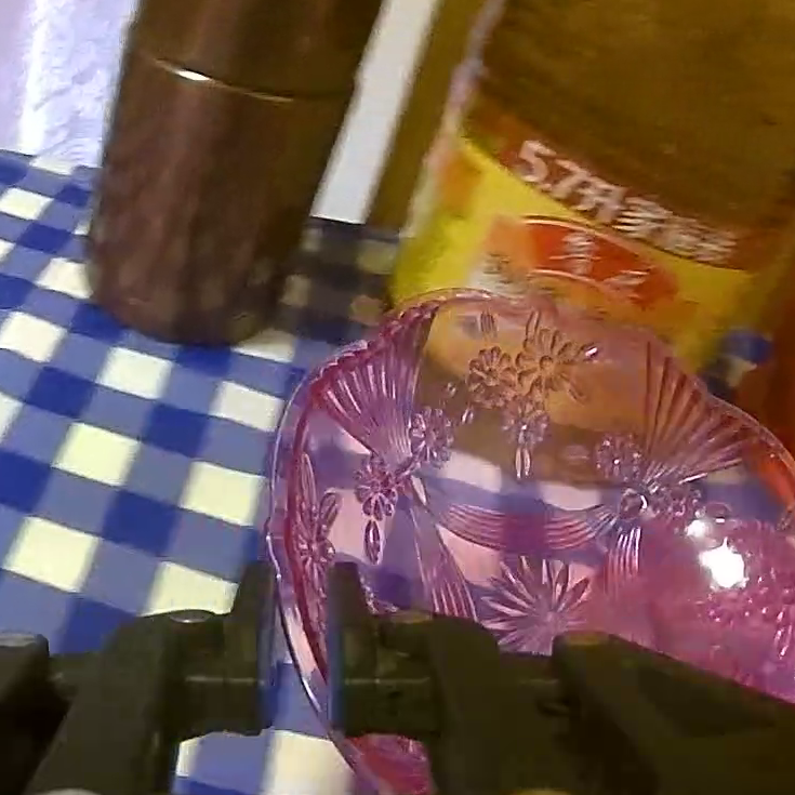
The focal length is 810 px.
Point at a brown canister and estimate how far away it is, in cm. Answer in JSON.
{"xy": [251, 24], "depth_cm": 31.0}
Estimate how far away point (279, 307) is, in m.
0.44
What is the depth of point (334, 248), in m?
0.50
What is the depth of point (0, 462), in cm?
31.1
